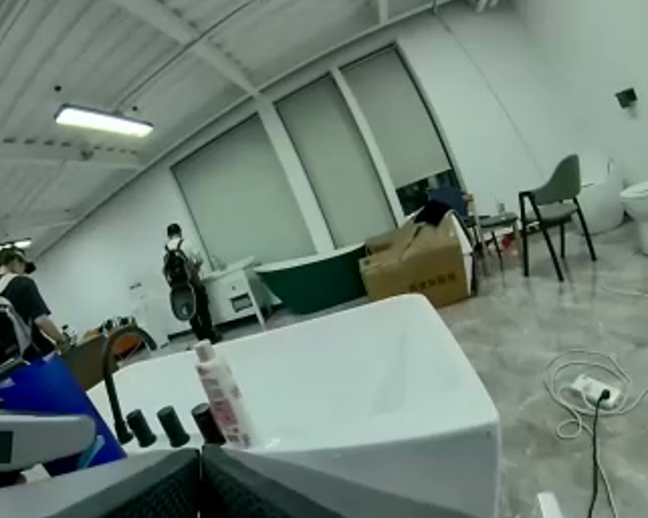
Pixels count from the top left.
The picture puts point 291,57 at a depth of 3.5m.
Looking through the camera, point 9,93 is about 1.4m away.
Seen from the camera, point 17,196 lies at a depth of 2.7m.
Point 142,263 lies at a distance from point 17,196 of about 2.2m.
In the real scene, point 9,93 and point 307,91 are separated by 3.4m, point to point.
